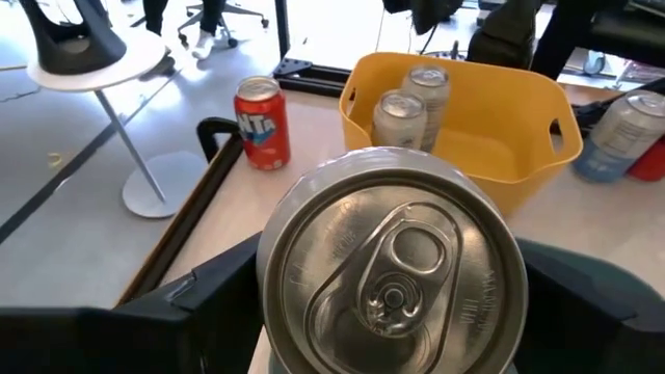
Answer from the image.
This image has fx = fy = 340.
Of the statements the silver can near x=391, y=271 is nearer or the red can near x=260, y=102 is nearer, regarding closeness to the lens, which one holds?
The silver can is nearer

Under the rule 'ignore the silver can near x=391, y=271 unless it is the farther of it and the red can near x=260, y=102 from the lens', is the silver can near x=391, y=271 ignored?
Yes

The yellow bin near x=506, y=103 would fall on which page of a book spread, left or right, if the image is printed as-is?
Right

